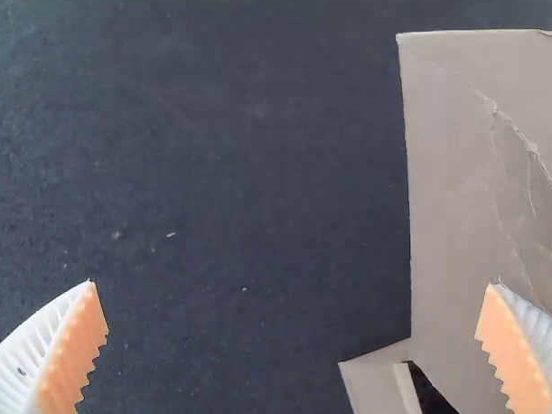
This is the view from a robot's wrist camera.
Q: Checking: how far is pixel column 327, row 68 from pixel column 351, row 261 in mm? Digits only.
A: 133
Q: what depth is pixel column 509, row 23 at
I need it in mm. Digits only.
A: 379
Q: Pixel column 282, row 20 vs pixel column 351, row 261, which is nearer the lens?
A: pixel column 351, row 261
